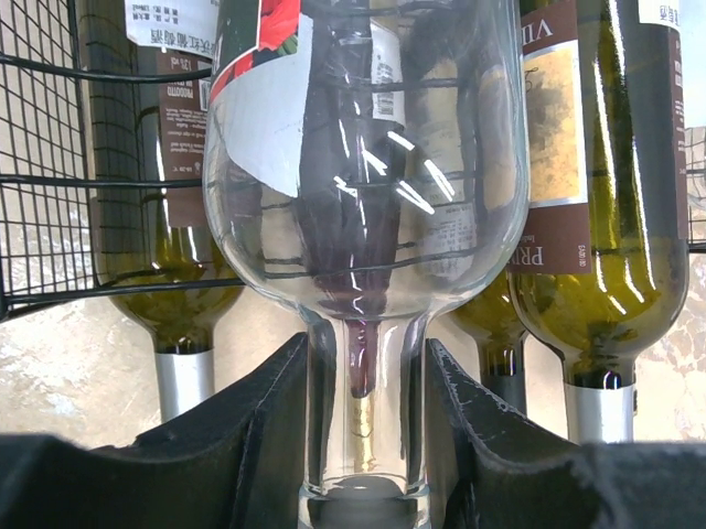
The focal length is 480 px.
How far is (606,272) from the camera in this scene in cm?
17.3

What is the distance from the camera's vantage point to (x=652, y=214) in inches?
6.57

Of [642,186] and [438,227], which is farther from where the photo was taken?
[642,186]

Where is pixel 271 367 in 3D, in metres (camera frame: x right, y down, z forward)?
(-0.018, 0.024, 0.112)

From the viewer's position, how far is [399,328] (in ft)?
0.391

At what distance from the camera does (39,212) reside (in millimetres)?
277

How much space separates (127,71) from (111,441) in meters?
0.214

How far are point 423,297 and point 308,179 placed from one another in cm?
4.0

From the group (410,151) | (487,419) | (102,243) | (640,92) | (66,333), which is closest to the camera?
(487,419)

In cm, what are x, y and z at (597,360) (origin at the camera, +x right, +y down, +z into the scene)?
(10.3, 4.0, 19.1)

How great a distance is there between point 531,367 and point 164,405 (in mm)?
260

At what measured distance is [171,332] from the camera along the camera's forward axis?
0.797 ft

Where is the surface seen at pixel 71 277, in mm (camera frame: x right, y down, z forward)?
(-159, 7, 283)

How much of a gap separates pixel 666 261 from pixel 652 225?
1.7cm

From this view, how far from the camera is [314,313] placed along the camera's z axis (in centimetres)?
12.1

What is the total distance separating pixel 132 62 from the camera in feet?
0.712

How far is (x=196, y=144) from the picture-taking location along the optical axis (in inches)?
8.84

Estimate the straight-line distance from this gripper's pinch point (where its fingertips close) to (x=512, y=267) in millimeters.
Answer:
85

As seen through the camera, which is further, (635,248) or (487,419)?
(635,248)

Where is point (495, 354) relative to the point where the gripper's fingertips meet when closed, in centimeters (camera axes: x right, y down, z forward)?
(8.3, 3.0, 13.8)

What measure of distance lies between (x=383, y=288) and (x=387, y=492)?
1.98 inches

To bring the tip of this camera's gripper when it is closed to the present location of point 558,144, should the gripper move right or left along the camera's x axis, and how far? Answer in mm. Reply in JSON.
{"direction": "right", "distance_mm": 72}

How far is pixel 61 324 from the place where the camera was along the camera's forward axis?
290 millimetres

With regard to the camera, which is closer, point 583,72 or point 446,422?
point 446,422

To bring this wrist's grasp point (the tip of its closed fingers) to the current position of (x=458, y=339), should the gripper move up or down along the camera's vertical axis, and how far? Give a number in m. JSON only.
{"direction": "down", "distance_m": 0.031}

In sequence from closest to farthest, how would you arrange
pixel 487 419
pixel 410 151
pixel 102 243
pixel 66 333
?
pixel 487 419 < pixel 410 151 < pixel 102 243 < pixel 66 333

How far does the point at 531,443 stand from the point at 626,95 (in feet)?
0.487
